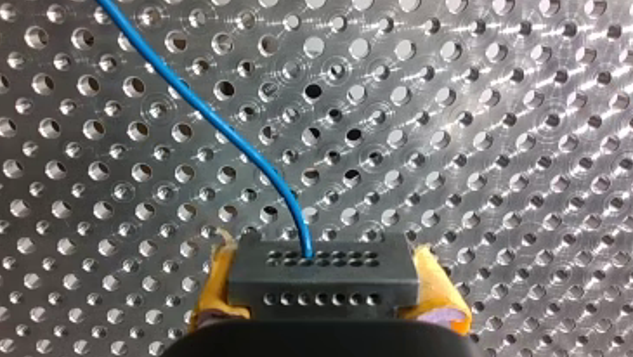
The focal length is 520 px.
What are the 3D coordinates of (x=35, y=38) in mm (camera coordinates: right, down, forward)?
(-122, -60, 229)

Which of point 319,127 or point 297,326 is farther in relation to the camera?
point 319,127

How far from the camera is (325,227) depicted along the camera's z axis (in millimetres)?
260

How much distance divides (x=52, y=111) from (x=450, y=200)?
0.191 meters

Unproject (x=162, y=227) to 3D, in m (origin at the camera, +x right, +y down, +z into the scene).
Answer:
(-0.077, 0.025, 0.259)

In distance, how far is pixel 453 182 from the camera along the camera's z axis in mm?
253

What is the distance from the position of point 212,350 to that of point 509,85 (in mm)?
201

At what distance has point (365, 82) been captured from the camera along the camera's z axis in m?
0.236

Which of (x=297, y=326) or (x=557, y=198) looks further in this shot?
(x=557, y=198)

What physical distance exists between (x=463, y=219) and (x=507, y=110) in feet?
0.185

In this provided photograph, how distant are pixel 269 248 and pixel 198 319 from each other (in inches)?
0.89

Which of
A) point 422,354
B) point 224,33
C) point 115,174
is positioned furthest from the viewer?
point 115,174

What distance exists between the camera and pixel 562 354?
0.289 m

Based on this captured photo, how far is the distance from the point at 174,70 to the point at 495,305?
0.656 ft

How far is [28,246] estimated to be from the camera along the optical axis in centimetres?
26.3

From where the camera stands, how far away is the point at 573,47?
0.764ft

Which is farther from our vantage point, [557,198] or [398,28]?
[557,198]

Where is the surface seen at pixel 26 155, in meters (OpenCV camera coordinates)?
(-0.135, -0.011, 0.245)

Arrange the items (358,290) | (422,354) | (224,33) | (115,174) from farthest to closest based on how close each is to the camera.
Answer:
(115,174) > (224,33) > (358,290) > (422,354)

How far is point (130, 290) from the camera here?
10.61 inches

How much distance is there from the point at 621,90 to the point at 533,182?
5.5 centimetres

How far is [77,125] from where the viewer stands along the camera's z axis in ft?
0.790

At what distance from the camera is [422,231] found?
26.1 cm
